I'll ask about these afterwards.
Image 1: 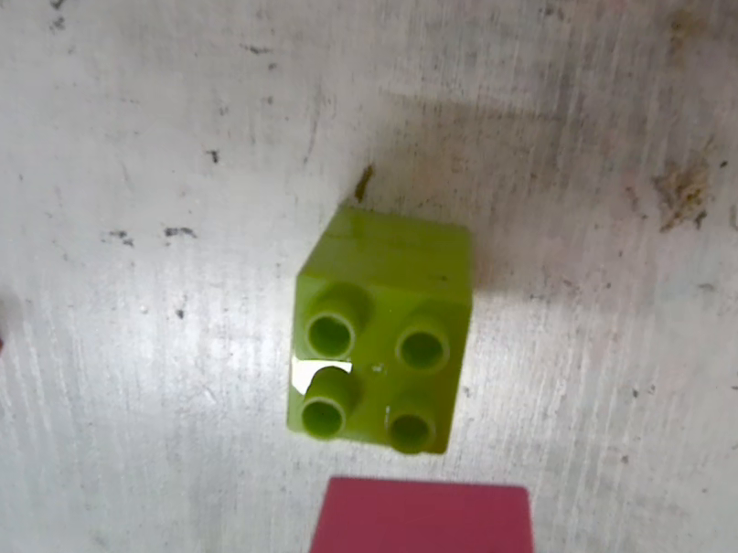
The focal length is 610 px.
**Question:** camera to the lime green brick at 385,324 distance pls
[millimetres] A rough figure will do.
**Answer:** 113 millimetres

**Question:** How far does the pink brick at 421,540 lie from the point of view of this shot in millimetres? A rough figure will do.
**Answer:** 92 millimetres

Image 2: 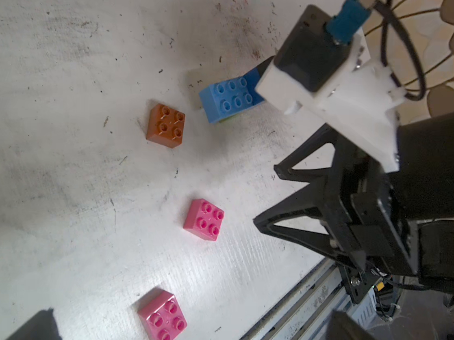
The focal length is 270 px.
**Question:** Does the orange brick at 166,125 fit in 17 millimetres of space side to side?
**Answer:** no

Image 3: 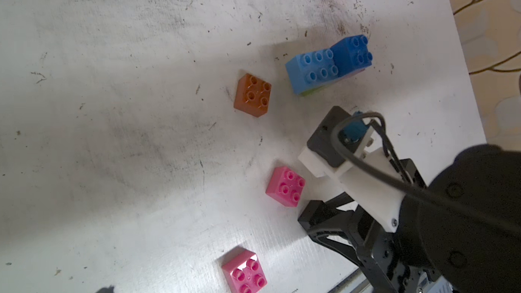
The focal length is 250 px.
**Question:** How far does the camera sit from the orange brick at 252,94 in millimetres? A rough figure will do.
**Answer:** 259 millimetres

